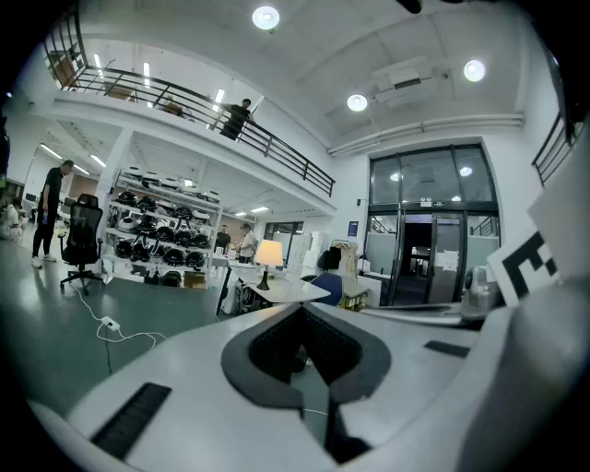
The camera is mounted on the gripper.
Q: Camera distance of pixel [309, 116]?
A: approximately 363.6 cm
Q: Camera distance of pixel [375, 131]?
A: approximately 349.5 cm
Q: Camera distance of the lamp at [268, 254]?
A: approximately 93.0 cm
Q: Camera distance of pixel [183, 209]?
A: approximately 200.7 cm
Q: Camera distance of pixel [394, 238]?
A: approximately 319.6 cm
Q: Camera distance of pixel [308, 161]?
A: approximately 375.6 cm
